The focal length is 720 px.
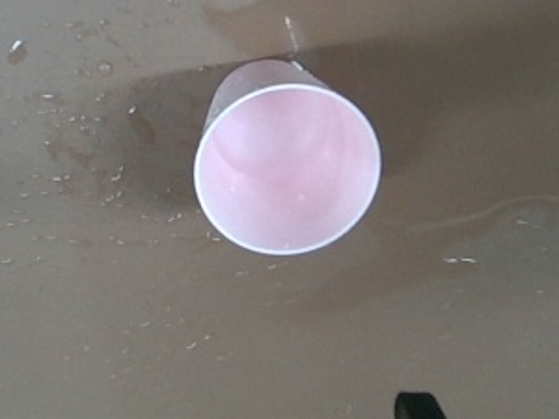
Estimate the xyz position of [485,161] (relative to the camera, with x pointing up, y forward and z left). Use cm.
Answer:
(2.7, 40.3, -11.2)

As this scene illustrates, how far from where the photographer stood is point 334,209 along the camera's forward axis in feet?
1.070

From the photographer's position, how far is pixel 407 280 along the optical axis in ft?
1.413

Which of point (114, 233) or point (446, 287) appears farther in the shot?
point (446, 287)

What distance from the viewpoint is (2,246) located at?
0.389 meters

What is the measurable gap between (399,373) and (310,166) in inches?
6.42

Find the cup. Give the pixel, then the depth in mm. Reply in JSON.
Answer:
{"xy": [287, 161], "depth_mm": 383}

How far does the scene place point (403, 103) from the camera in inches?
15.03

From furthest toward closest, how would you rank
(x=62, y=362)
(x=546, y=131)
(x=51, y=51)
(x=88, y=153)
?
(x=62, y=362) → (x=546, y=131) → (x=88, y=153) → (x=51, y=51)

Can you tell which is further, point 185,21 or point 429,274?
point 429,274

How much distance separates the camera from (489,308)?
1.464 feet

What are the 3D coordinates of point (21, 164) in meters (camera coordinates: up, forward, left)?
(0.023, 0.370, 0.135)

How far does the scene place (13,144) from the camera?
364 millimetres

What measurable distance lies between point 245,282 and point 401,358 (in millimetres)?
112

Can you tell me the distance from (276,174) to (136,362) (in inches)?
5.82

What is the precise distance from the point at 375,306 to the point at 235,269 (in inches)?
3.44

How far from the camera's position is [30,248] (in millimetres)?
392

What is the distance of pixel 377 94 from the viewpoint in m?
0.378
